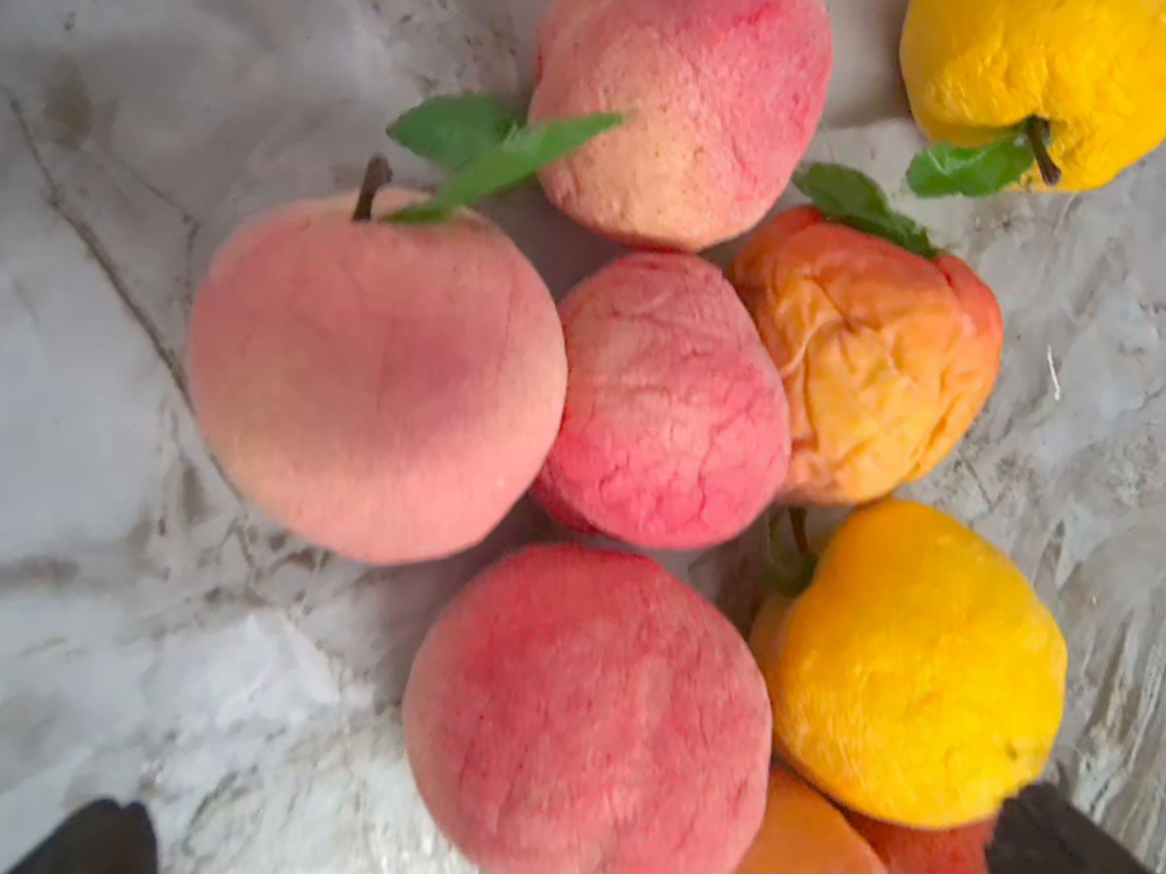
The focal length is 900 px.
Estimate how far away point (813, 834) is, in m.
0.199
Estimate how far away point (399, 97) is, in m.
0.211
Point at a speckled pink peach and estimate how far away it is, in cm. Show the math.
Position in the image: (688, 36)
Edge pixels: (536, 61), (825, 97)
Span in pixels = sqrt((825 - 536)^2 + (97 - 61)^2) = 291 px
Real span ≈ 6.0 cm
Depth = focal length * real span / span in pixels = 900 * 6.0 / 291 = 18.6 cm
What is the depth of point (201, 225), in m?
0.194
